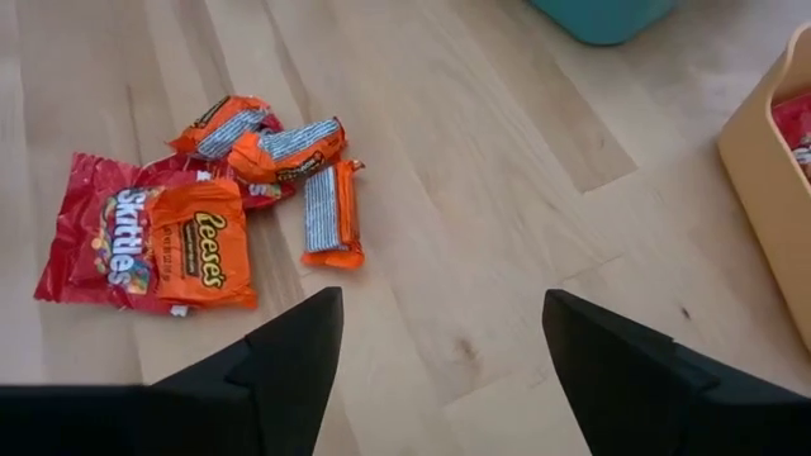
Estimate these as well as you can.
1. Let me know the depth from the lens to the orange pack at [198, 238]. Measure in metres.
Depth: 0.225 m.
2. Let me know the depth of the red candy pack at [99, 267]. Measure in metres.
Depth: 0.215 m.
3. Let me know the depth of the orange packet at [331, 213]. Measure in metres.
Depth: 0.237 m.
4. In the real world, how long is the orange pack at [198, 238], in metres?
Approximately 0.068 m.
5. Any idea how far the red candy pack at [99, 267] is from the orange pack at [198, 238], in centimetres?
About 5.2 cm.
